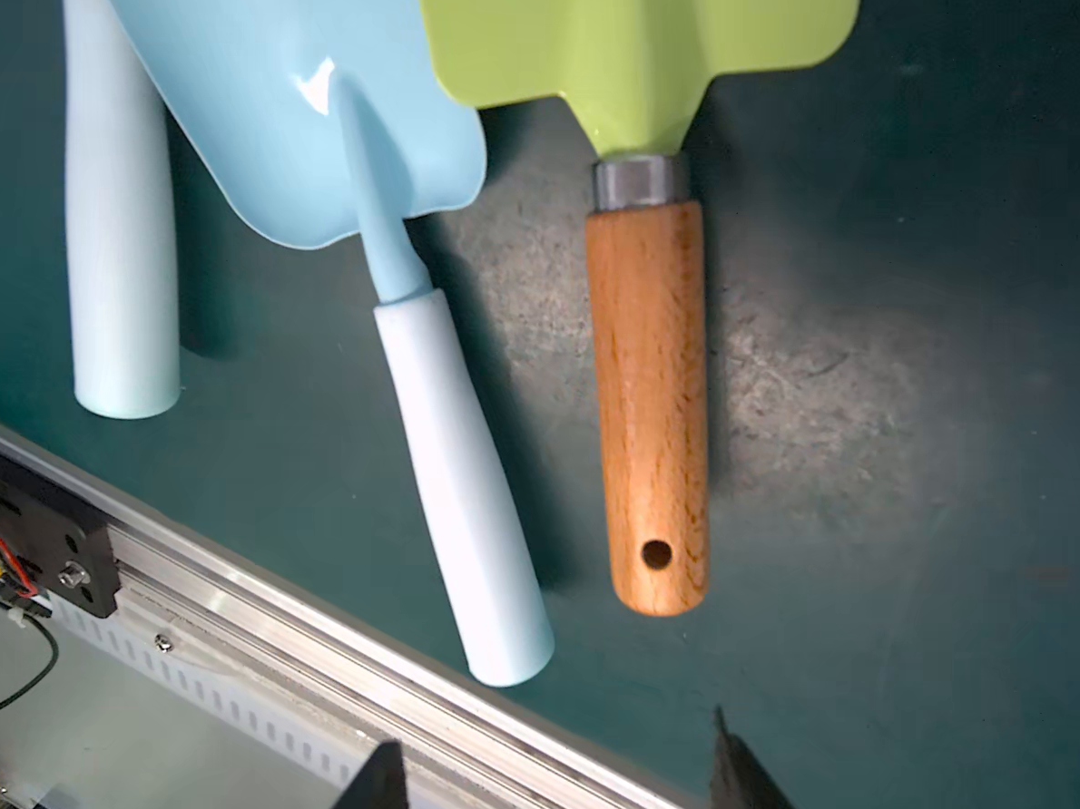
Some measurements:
Splitting the image with a vertical line between the pale blue handle seen at (466, 492) and the wooden handle seen at (650, 397), is the pale blue handle seen at (466, 492) in the right or left part? Answer: left
Would light from a torch held at the pale blue handle seen at (466, 492) have to travel left or right across the picture to reach the wooden handle seen at (650, 397)? Answer: right
